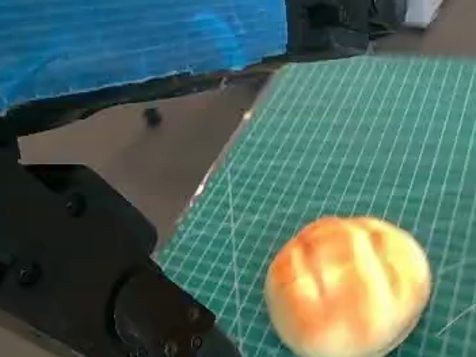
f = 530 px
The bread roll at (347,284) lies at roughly 23 cm from the camera.
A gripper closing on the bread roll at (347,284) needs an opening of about 8 cm.
